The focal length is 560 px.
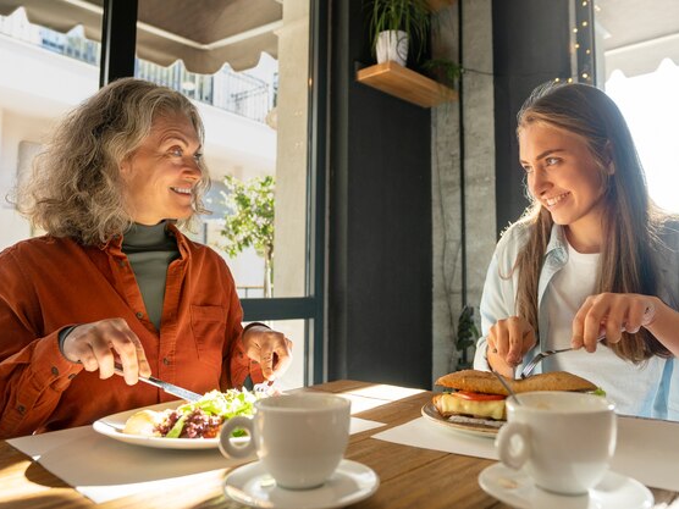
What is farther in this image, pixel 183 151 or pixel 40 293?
pixel 183 151

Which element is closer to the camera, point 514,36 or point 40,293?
point 40,293

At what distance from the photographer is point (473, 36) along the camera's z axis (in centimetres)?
333

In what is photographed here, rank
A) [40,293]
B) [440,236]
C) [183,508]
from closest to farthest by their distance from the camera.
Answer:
1. [183,508]
2. [40,293]
3. [440,236]

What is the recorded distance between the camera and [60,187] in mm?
1496

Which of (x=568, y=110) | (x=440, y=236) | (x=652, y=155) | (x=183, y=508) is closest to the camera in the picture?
(x=183, y=508)

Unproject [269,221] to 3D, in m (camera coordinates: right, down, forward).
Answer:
(-0.36, -0.17, 2.86)

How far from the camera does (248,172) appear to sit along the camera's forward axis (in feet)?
8.99

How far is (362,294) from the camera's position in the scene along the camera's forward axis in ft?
9.80

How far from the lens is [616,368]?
142 centimetres

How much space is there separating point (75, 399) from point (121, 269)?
0.33m

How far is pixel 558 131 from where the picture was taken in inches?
60.9

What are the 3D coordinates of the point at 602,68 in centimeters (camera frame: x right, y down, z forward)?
(142, -100, 298)

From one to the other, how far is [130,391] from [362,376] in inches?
72.9

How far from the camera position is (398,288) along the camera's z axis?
3.20m

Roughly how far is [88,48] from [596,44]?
253 cm

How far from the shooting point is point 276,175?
9.56 ft

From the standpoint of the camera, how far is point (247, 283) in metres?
2.66

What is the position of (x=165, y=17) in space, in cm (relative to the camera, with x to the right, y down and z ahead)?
(-75, -102, 241)

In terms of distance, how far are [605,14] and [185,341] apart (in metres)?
2.91

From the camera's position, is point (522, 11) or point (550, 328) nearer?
point (550, 328)

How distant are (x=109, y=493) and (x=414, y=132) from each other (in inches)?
118

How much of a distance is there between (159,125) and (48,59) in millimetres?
822
